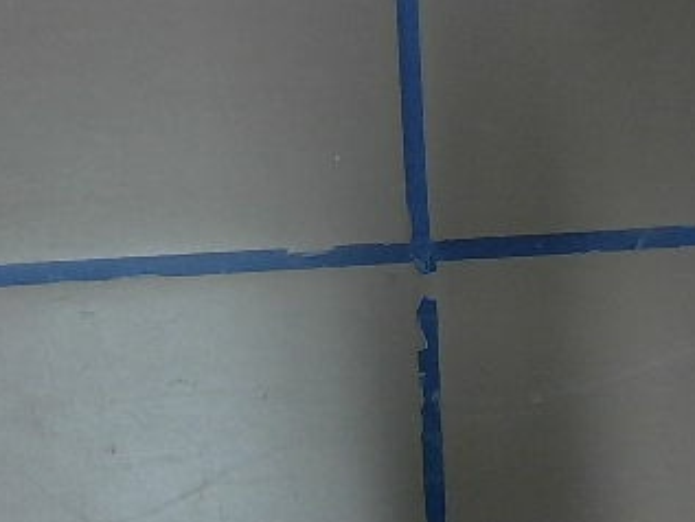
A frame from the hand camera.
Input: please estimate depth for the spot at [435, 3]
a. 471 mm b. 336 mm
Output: a
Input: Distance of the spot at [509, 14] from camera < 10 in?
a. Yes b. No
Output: b
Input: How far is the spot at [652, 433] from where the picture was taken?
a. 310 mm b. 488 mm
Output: b
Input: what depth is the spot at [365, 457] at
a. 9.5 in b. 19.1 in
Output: b
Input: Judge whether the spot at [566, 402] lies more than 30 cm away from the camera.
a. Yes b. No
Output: a
